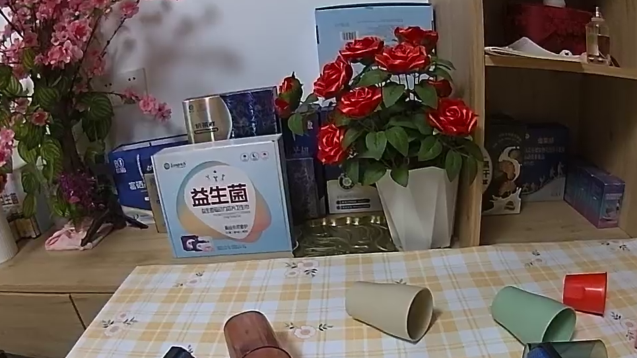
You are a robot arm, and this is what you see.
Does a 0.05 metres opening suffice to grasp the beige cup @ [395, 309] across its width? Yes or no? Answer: no
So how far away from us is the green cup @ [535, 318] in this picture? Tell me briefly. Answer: Approximately 0.454 metres.
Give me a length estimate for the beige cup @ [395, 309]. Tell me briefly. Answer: Best guess, 0.119 metres.
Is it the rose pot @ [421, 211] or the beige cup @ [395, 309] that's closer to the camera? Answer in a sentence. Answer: I'd say the beige cup.
